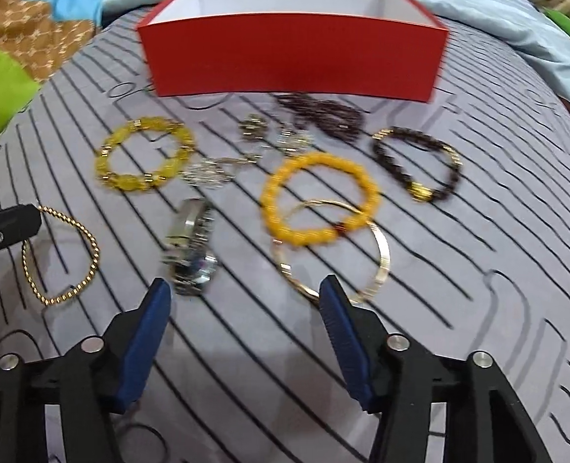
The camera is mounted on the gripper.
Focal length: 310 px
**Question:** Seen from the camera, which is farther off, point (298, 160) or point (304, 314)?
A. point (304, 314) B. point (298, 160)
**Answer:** B. point (298, 160)

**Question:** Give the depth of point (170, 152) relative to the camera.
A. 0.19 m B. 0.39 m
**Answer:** A. 0.19 m

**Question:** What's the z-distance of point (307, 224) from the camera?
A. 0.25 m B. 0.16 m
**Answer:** B. 0.16 m

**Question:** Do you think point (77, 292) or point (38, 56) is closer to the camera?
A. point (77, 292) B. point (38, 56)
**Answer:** A. point (77, 292)

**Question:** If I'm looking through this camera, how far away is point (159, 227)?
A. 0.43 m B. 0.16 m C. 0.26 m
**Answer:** B. 0.16 m

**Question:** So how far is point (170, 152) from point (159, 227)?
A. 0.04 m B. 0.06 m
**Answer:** B. 0.06 m

